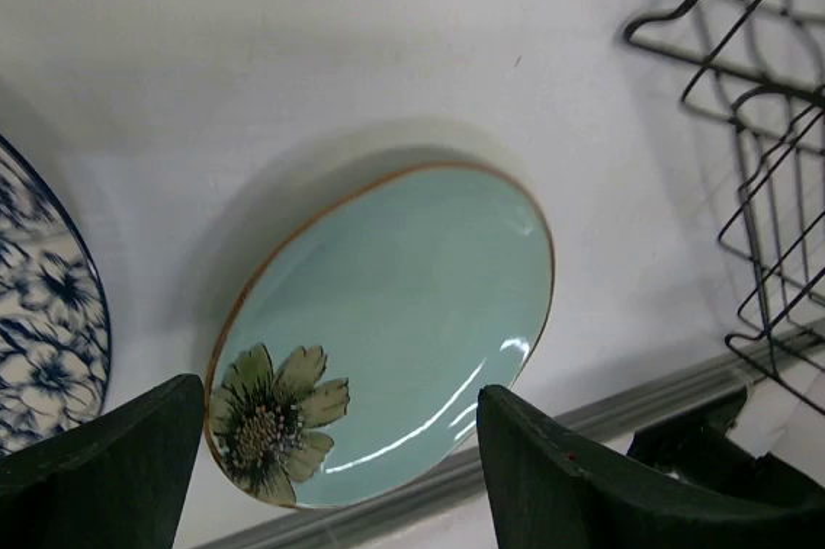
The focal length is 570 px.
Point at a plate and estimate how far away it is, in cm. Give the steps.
Location: (404, 301)
Edges: (233, 482), (525, 190)
Apparent size = sqrt((525 - 233)^2 + (482 - 190)^2) = 413 px
Physical size ≈ 19.1 cm
Distance = focal length * physical size / apparent size = 570 * 19.1 / 413 = 26.4 cm
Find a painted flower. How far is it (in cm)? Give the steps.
Location: (265, 413)
Edges: (233, 479), (318, 347)
Apparent size = sqrt((318 - 233)^2 + (479 - 347)^2) = 157 px
Physical size ≈ 7.3 cm
Distance = focal length * physical size / apparent size = 570 * 7.3 / 157 = 26.5 cm
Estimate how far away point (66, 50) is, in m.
0.166
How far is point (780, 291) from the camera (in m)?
0.517
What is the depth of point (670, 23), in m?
0.279
